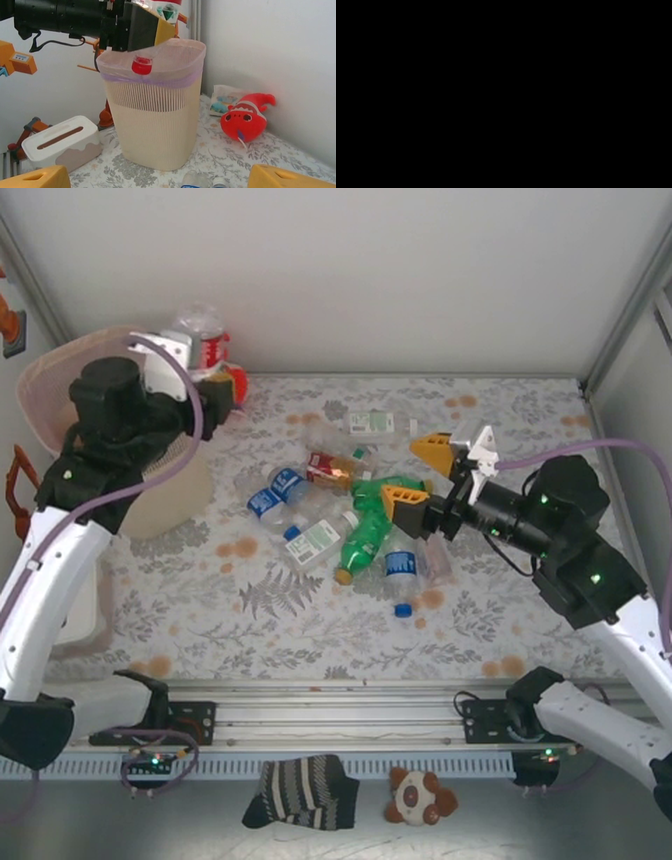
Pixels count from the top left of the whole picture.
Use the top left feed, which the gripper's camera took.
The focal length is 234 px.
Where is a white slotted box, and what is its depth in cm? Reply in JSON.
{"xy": [65, 142], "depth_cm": 62.5}
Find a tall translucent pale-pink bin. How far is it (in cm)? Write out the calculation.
Location: (154, 122)
Edges: (107, 97), (198, 107)
Apparent span = √((198 − 107)² + (107 − 97)²) = 92 px
True span ≈ 22.6 cm
Depth = focal length × true span / apparent span = 234 × 22.6 / 92 = 57.5 cm
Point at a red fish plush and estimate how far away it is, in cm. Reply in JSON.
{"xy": [246, 116], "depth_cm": 67.8}
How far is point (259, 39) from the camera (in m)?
0.747
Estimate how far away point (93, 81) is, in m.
0.804
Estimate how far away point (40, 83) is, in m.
0.714
